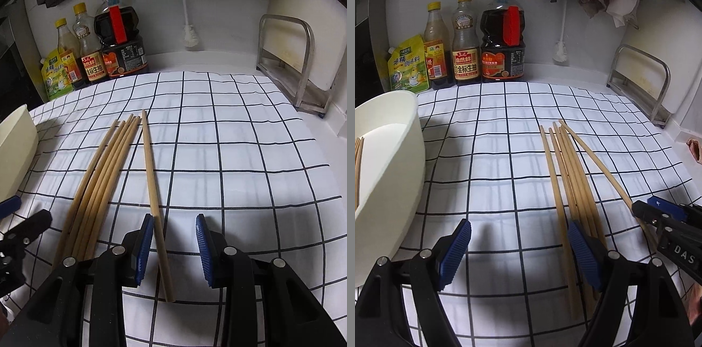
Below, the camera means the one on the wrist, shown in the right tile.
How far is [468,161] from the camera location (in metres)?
0.188

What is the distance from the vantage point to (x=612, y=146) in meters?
0.235

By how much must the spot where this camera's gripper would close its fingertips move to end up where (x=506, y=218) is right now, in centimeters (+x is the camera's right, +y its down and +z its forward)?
(-1.4, 0.3, 2.0)

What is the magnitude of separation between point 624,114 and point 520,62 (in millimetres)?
256

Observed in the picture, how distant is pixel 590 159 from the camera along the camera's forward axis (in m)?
0.209

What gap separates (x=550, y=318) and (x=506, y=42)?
0.431m

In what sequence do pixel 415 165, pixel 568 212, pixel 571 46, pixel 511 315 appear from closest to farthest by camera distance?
pixel 511 315, pixel 415 165, pixel 568 212, pixel 571 46

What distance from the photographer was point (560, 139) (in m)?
0.225

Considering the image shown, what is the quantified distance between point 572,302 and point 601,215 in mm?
95

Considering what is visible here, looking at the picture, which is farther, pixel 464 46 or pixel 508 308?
pixel 464 46

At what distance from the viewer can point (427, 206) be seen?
14.6 cm

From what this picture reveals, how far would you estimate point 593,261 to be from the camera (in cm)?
7.1

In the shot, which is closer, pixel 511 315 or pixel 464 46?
pixel 511 315

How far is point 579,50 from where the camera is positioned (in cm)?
35.8

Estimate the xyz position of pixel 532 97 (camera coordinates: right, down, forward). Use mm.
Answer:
(9, -147, 293)

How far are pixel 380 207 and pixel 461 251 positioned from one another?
6.4 cm

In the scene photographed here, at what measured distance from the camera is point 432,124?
0.235 meters

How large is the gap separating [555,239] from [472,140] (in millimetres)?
163

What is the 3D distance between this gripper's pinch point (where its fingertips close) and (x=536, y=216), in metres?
0.029

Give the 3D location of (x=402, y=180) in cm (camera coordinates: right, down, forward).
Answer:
(-9.5, 0.4, 9.7)

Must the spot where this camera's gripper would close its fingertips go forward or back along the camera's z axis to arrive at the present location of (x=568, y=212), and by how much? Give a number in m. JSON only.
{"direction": "forward", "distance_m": 0.028}

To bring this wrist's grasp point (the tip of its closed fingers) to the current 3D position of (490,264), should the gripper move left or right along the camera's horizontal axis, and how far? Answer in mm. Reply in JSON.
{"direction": "left", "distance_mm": 24}

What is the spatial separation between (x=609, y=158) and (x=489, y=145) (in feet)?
0.552

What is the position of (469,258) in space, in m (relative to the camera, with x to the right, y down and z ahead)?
(-0.050, 0.073, 0.121)

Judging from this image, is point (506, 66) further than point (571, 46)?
No

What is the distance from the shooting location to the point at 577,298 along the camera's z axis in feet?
0.342

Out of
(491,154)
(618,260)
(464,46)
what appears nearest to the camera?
(618,260)
